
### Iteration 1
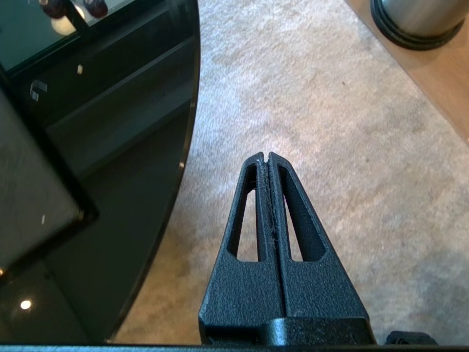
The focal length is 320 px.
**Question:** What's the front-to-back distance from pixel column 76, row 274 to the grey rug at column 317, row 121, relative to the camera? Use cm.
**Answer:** 48.6

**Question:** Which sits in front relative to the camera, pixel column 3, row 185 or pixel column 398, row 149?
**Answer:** pixel column 3, row 185


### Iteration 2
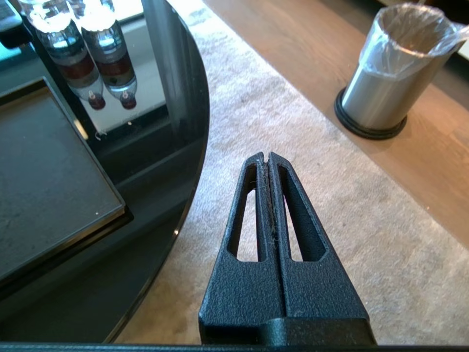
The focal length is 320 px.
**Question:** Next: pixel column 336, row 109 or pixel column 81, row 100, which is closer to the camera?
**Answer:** pixel column 81, row 100


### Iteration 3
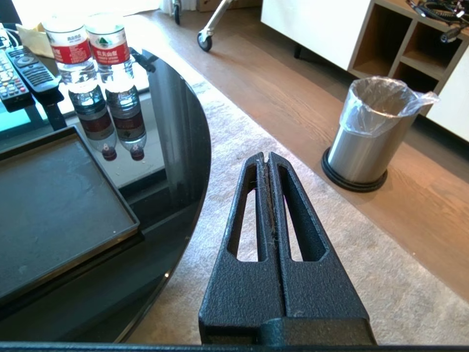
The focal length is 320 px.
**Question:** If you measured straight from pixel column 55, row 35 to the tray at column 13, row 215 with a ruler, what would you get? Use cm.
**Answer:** 31.4

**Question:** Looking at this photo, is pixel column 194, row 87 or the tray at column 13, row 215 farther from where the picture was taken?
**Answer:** pixel column 194, row 87


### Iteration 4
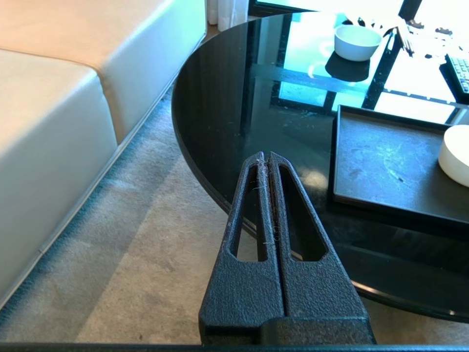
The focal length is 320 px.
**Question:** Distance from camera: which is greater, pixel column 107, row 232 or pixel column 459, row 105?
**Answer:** pixel column 107, row 232

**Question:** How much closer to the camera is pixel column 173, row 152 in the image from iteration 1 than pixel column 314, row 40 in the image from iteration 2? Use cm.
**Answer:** 95.2

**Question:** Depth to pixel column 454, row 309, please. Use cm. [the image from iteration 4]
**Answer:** 37.2

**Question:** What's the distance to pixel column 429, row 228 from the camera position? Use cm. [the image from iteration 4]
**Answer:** 45.4

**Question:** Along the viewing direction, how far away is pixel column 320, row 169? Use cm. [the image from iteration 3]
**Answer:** 112.7

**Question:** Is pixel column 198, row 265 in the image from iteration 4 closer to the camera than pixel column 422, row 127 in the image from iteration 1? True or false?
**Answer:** False

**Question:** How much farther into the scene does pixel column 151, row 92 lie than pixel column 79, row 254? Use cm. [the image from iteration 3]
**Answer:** 25.1

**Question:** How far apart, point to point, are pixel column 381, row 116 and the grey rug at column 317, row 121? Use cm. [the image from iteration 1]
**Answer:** 15.1

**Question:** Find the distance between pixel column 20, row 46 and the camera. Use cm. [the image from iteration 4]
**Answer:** 83.1

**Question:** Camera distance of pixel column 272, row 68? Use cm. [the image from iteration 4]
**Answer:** 75.9

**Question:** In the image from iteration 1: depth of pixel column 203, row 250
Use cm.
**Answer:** 67.0

